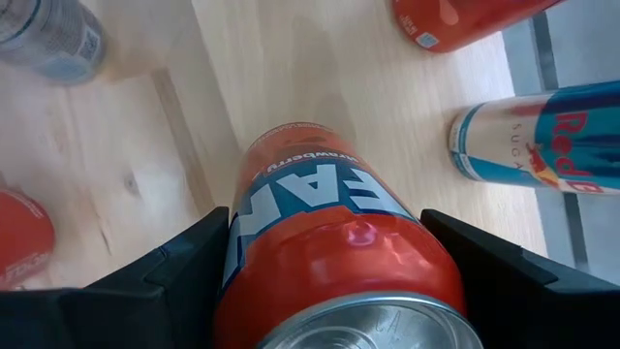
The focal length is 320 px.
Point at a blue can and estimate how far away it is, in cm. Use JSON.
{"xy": [533, 141], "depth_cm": 15.0}
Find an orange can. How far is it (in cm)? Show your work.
Pixel: (26, 229)
Opposite edges: (27, 198), (27, 277)
Span in the image = 277 - 198 = 79 px
Real span ~ 4.6 cm
Distance = focal length * real span / span in the image = 320 * 4.6 / 79 = 18.6 cm
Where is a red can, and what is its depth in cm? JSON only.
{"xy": [339, 267], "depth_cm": 5.9}
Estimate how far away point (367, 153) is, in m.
0.20
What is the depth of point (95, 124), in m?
0.20
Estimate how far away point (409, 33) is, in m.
0.19
